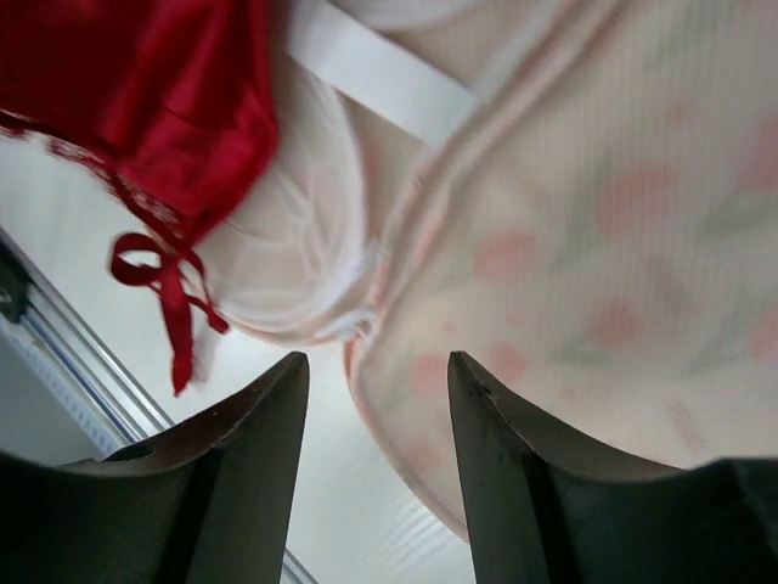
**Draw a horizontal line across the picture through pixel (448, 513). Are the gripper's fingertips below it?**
no

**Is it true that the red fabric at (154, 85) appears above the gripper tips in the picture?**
yes

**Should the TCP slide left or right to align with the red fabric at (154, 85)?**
left

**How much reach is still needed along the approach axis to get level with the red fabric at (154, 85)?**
12.1 centimetres

